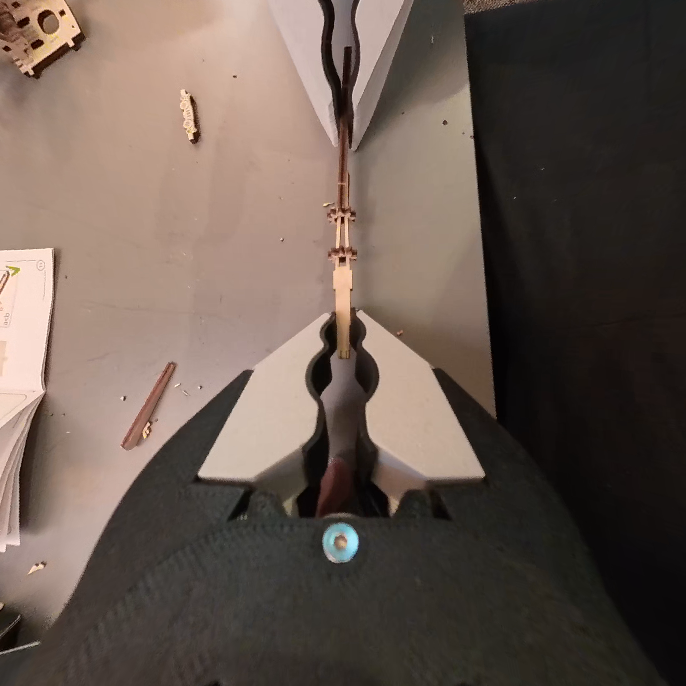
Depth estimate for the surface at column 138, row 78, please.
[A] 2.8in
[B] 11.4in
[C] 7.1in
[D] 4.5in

C

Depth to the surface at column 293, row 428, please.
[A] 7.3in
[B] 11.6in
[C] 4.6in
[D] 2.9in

D

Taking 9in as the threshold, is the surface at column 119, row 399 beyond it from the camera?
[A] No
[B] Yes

A

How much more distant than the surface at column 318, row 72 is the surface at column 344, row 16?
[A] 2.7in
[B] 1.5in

B

